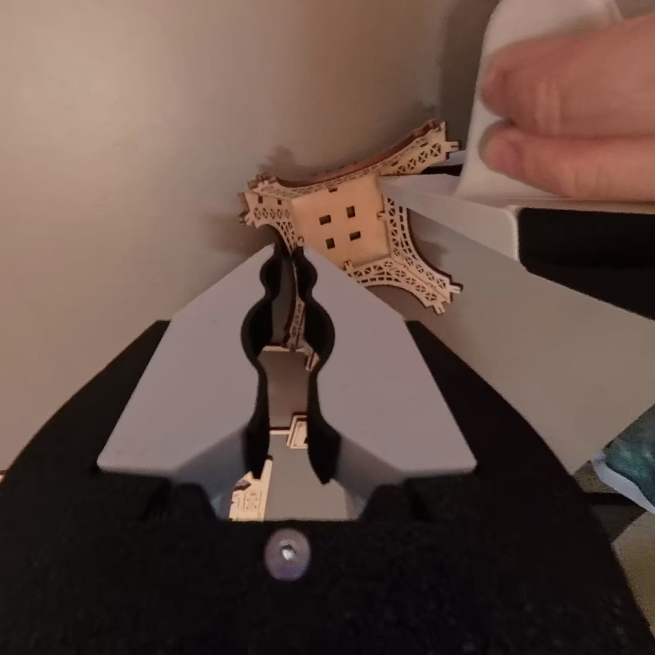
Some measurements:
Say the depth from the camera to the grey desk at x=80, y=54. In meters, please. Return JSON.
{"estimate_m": 0.102}

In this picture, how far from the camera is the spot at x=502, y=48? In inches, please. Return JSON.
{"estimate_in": 3.3}

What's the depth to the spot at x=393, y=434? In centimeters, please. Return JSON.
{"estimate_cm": 7.3}

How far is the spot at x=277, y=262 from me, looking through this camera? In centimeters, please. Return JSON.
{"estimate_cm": 12.5}

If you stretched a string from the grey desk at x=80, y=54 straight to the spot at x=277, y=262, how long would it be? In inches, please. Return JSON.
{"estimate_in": 3.4}

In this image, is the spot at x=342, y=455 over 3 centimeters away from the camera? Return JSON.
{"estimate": true}

